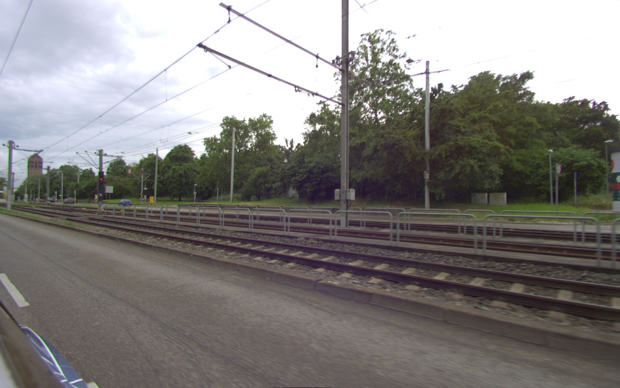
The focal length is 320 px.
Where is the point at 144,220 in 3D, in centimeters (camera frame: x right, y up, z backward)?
(-988, -165, -1985)

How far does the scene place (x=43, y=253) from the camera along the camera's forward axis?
7.81 metres

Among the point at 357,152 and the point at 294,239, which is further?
the point at 357,152

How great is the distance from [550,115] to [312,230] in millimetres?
33304

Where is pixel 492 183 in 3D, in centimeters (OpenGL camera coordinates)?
(1372, 70, -2356)

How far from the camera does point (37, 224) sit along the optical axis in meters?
16.0

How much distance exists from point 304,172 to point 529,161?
821 inches

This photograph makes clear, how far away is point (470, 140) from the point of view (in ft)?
76.3

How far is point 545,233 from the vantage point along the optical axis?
11.1 meters

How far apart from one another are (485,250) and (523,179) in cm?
2590

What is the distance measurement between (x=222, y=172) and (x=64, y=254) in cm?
4720

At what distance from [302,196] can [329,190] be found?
5.25 m

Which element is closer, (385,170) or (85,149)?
(385,170)

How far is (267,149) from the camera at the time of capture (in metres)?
61.1

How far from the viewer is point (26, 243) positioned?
9510 millimetres

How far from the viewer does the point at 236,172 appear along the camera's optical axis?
178ft

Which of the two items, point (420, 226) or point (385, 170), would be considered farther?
point (385, 170)

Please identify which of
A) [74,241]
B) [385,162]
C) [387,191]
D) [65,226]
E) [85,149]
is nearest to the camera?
[74,241]

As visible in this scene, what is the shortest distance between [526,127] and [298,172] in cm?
2225

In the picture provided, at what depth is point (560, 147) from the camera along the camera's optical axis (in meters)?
32.6

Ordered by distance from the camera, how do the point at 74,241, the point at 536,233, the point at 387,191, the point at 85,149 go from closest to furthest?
the point at 74,241, the point at 536,233, the point at 387,191, the point at 85,149

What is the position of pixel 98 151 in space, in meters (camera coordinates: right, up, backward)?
(-27.20, 5.30, -42.41)

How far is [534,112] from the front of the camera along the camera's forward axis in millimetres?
32016
